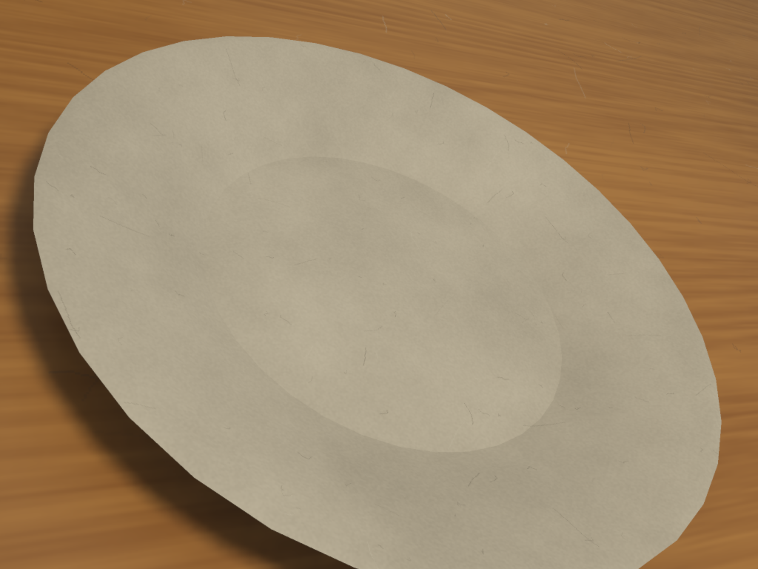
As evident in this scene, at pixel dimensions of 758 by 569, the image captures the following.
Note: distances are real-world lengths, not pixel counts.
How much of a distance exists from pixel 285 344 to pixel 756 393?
0.531 ft

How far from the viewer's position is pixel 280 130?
0.791 feet

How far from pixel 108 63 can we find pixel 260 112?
0.160ft

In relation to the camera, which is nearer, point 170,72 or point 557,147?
point 170,72

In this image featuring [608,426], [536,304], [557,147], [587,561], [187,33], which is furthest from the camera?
[557,147]

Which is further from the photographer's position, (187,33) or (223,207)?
(187,33)

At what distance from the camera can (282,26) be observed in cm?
30.1

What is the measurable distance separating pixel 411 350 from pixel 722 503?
9.5cm

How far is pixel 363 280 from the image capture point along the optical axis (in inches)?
8.49

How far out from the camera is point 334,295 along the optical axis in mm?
207

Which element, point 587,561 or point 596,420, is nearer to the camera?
point 587,561

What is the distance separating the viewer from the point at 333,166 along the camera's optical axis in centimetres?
24.6

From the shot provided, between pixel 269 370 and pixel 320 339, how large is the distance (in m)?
0.018

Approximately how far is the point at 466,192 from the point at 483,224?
1.3 cm

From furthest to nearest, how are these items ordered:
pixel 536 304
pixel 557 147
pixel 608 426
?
pixel 557 147 → pixel 536 304 → pixel 608 426

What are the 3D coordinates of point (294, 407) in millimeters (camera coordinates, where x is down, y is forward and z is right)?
(27, 176, -18)

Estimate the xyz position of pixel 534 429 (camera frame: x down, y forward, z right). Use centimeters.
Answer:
(3.6, 20.2, 3.9)

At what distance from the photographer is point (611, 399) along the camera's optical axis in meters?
0.214

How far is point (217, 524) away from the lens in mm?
156

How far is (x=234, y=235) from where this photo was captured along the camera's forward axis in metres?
0.208

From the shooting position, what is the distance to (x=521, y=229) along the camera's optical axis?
0.846 feet

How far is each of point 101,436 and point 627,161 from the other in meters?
0.254

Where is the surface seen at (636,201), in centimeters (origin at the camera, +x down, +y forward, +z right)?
(-3.3, 31.9, 10.1)
